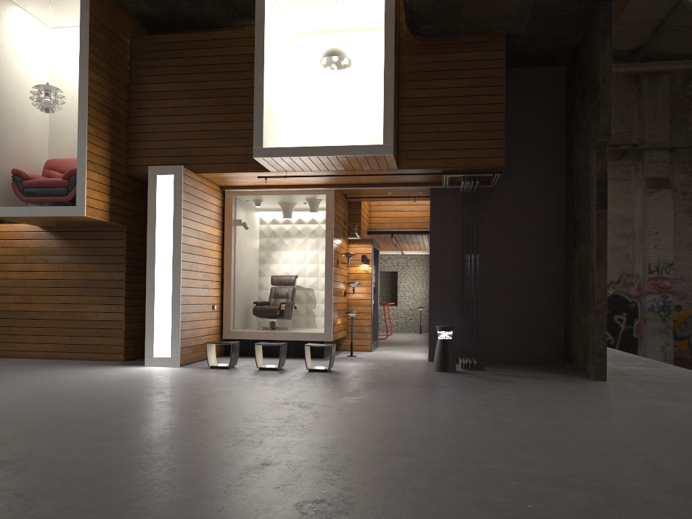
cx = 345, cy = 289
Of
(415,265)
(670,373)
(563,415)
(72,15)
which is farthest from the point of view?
(415,265)

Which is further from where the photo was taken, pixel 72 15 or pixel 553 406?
pixel 72 15

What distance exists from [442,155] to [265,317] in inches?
189

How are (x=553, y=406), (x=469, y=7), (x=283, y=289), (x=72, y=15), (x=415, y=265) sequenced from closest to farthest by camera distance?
(x=553, y=406)
(x=469, y=7)
(x=72, y=15)
(x=283, y=289)
(x=415, y=265)

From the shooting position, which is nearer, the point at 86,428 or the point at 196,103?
the point at 86,428

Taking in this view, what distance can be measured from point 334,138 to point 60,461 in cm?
744

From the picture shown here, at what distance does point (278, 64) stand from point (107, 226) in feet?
12.5

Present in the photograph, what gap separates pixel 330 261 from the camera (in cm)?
1057

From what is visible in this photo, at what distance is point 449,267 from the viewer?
34.1ft

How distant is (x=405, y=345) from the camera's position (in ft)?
45.9

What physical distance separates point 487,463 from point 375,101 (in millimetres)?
7483

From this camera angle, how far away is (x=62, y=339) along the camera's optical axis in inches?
392

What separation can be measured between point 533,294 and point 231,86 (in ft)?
19.9

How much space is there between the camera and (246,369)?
886 centimetres

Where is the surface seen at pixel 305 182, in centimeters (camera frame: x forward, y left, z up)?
(1025, 70, 184)

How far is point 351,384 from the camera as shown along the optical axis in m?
7.45

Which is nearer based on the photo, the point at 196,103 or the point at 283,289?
the point at 196,103

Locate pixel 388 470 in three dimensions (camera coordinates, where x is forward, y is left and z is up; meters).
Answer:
(3.74, -0.26, -1.13)

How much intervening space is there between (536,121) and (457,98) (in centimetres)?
196

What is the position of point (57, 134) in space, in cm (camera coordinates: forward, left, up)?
(1006, 485, 261)

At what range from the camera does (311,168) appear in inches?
362

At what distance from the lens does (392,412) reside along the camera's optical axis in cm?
565

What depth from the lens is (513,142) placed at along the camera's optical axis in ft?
33.7
